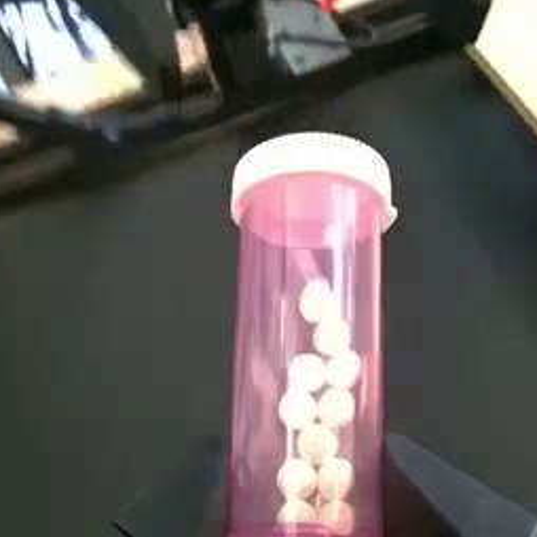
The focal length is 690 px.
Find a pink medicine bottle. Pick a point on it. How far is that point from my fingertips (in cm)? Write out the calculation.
Where the fingertips would meet: at (315, 472), depth ≈ 10.9 cm
Pink medicine bottle: at (311, 210), depth ≈ 10.4 cm
Forward = object depth - fingertip depth = 10.4 - 10.9 = -0.5 cm
Right of the fingertips ≈ -0.1 cm
Down from the fingertips ≈ -4.0 cm
Total distance = √(forward² + right² + down²) = √((-0.5)² + (-0.1)² + (-4.0)²) = 4.0 cm
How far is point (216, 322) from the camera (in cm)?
46.0
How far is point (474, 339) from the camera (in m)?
0.40
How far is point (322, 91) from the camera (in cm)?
57.8
